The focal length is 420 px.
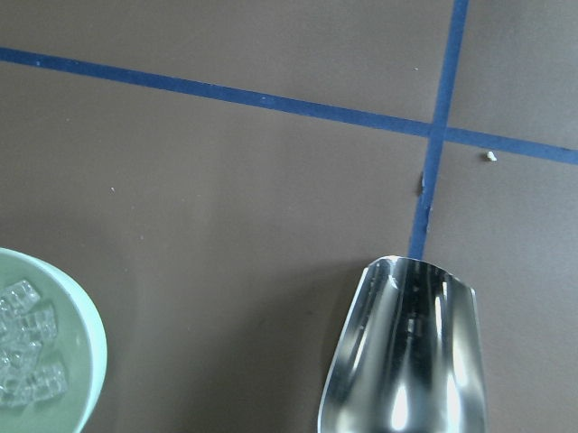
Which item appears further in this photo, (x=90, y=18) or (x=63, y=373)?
(x=90, y=18)

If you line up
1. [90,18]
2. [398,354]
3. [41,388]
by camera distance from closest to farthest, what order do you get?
[398,354] < [41,388] < [90,18]

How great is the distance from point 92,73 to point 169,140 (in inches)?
2.95

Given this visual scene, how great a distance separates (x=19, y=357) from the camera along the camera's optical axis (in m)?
0.275

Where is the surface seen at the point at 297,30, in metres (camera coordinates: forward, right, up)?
(0.297, 0.005, 0.132)

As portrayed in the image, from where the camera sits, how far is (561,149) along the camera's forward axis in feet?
0.941

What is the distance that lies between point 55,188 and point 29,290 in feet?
0.232

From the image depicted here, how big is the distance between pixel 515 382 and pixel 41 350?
1.035 feet

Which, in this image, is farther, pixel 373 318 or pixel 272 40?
pixel 272 40

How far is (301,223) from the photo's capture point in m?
0.287

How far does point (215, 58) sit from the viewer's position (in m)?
0.297

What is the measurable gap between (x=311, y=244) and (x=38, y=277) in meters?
0.180

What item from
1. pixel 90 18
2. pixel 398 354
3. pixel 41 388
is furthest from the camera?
pixel 90 18

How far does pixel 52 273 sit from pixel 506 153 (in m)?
0.304

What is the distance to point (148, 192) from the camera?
29.1 cm

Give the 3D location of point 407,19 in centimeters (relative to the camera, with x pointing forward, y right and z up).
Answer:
(29.6, 8.3, 13.9)

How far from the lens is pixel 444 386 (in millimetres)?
249

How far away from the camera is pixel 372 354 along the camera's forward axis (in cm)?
25.2

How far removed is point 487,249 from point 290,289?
0.446ft

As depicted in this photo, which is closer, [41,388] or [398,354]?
[398,354]

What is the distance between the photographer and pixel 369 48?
11.61 inches

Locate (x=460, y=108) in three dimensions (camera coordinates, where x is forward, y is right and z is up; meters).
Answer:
(0.290, 0.118, 0.074)

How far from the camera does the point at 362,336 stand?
253mm
